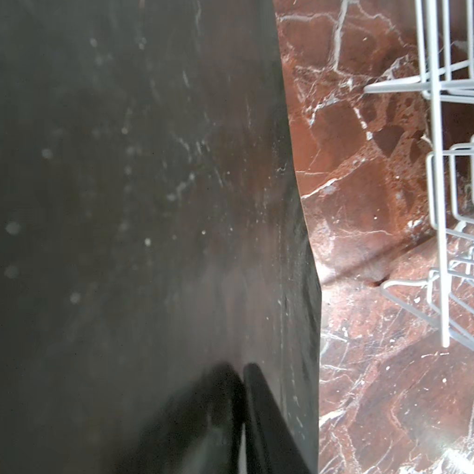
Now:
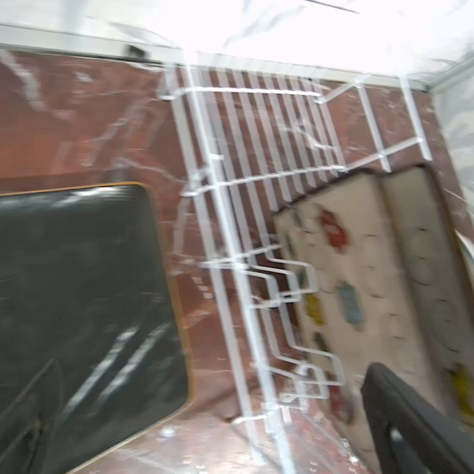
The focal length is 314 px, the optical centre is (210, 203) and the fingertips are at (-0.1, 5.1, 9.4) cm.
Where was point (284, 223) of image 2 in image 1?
out of view
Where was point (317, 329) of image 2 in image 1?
out of view
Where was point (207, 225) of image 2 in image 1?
[382, 23]
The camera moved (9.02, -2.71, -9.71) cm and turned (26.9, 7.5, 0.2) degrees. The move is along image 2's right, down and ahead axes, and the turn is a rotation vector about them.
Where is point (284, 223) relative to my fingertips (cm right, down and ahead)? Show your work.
Match in image 1: out of view, so can't triangulate
Depth ≈ 34.0 cm
Right of the camera ≈ 8.0 cm
Down from the camera ≈ 2.0 cm
From the fingertips = (right, down, depth) − fingertips = (8.0, 2.0, 34.0) − (-0.1, 5.1, 9.4) = (8.1, -3.1, 24.6) cm
Is that point where the fingertips would close? no
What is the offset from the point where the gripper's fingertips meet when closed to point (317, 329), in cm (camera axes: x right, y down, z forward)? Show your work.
Match in image 1: out of view, so can't triangulate
Depth ≈ 32.3 cm
Right of the camera ≈ 10.9 cm
Down from the camera ≈ 12.1 cm
From the fingertips = (right, down, depth) − fingertips = (10.9, 12.1, 32.3) − (-0.1, 5.1, 9.4) = (11.0, 7.0, 22.9) cm
Is that point where the fingertips would close? no
